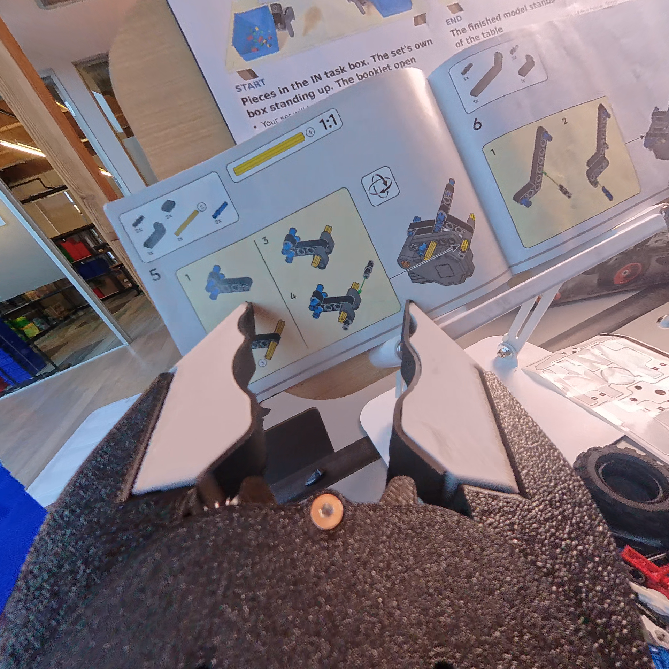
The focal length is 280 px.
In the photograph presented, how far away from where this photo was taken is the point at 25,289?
2.967 metres

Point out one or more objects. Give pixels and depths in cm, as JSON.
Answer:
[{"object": "flat silvery sticker sheet", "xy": [608, 376], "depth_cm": 27.0}, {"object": "black knobbly rubber tyre", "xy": [626, 485], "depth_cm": 19.8}, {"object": "larger white printed sheet", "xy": [325, 61], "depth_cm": 15.4}, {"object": "white metal folding stand", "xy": [525, 315], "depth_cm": 28.0}]

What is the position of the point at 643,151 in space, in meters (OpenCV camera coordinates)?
(0.195, -0.116, 0.177)

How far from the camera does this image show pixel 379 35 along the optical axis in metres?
0.159

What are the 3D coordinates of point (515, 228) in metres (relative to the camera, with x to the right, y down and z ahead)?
(0.104, -0.061, 0.161)

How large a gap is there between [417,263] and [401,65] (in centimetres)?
11.8

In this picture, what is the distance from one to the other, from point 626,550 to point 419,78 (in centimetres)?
29.8

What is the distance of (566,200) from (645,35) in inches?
5.39

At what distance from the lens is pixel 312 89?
0.153 meters

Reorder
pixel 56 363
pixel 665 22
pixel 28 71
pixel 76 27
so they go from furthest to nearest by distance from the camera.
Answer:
pixel 56 363, pixel 76 27, pixel 28 71, pixel 665 22

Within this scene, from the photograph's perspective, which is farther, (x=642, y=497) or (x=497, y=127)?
(x=642, y=497)

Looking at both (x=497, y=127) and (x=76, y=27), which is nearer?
(x=497, y=127)

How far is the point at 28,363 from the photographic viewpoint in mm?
3460

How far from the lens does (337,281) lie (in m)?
0.146

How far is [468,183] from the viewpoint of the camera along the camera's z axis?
157 mm

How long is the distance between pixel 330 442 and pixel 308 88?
0.309 metres

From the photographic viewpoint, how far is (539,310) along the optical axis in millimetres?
262

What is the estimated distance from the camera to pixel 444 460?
0.214 feet
